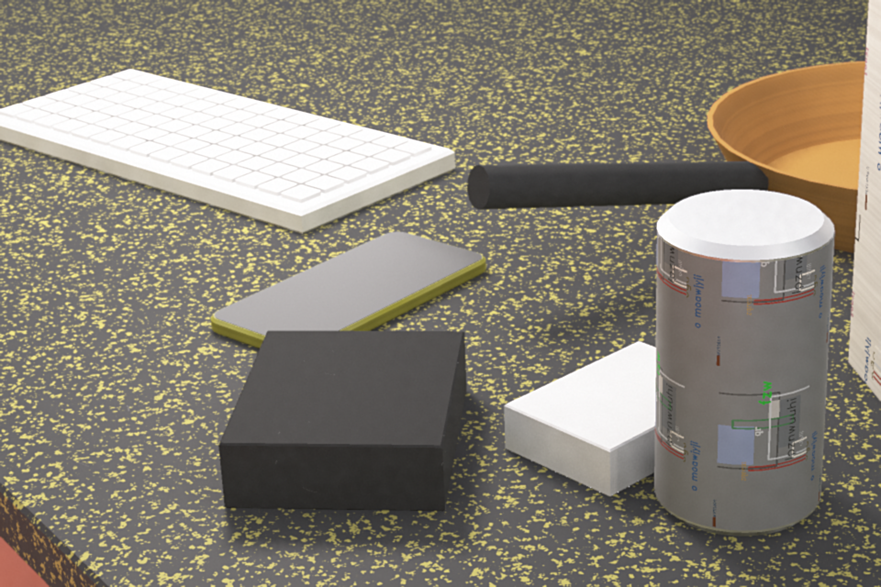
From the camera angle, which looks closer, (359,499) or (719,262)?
(719,262)

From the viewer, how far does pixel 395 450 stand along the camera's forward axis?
72.7 cm

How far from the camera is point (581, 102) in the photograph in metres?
1.224

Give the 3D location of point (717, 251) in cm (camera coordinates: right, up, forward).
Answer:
(10.1, 1.5, 66.4)

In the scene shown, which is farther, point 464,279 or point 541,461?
point 464,279

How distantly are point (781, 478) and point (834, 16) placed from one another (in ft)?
2.536

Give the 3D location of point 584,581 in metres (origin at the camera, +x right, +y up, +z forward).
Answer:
(0.054, -0.108, 0.685)

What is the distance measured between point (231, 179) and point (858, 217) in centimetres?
39.5

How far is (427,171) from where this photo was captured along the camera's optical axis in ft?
3.570

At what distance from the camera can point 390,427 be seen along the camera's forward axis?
74.0 centimetres

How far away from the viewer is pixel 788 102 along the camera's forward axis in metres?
1.111

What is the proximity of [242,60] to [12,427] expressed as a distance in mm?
579

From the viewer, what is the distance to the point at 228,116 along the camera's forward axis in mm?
1169

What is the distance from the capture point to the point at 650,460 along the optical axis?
754 mm

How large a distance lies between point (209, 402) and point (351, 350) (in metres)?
0.075

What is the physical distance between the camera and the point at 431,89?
1263mm

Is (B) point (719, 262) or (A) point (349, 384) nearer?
(B) point (719, 262)
